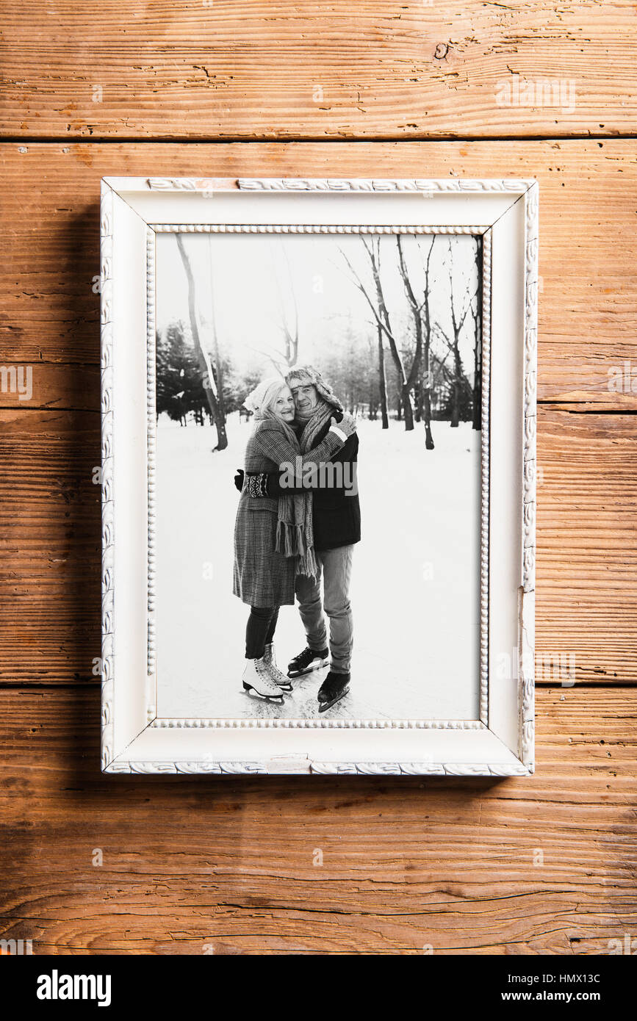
the white picture frame at pixel (500, 476) camera distance = 10.0 inches
sensor-to-black and white photograph distance = 10.0 inches
the white picture frame at pixel (500, 476) width = 6.1 inches
width (the black and white photograph) = 4.5 inches
the black and white photograph longest visible dimension = 6.8 inches
